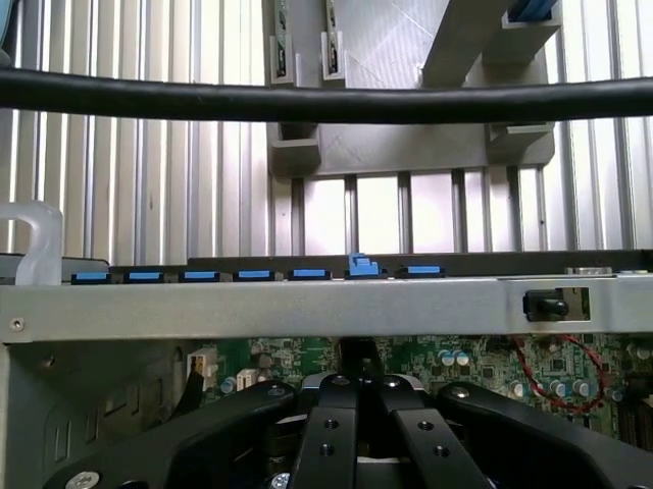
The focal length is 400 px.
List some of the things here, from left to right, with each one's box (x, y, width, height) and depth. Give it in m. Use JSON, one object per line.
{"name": "blue plastic clip", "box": [74, 272, 35, 9], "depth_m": 0.144}
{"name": "blue plastic clip", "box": [129, 272, 32, 9], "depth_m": 0.144}
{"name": "blue plastic clip", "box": [184, 271, 34, 9], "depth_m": 0.143}
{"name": "green circuit board", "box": [202, 334, 451, 103], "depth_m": 0.265}
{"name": "blue plastic clip", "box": [237, 270, 35, 10], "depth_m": 0.143}
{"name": "blue plastic clip", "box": [292, 269, 36, 9], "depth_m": 0.141}
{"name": "blue plastic clip", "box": [349, 254, 32, 22], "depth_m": 0.154}
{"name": "blue plastic clip", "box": [407, 266, 34, 9], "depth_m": 0.143}
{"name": "red wire", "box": [514, 335, 92, 78], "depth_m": 0.256}

